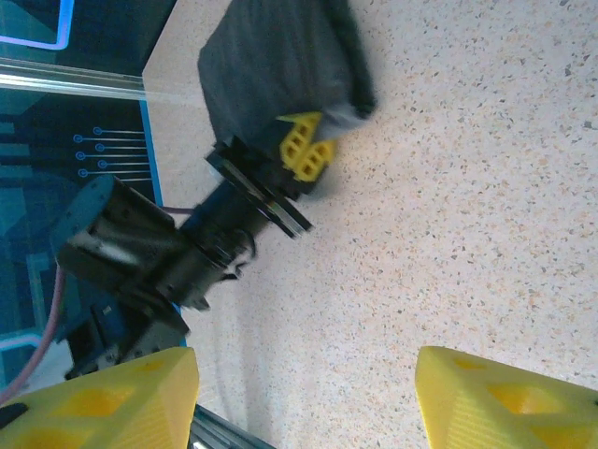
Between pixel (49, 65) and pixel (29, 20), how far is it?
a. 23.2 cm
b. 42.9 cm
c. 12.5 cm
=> c.
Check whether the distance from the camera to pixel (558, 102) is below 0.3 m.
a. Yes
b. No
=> a.
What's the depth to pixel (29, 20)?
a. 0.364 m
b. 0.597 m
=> b.
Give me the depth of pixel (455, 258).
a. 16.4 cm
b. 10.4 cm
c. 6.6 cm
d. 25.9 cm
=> d.
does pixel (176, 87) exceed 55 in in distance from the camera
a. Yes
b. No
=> b.
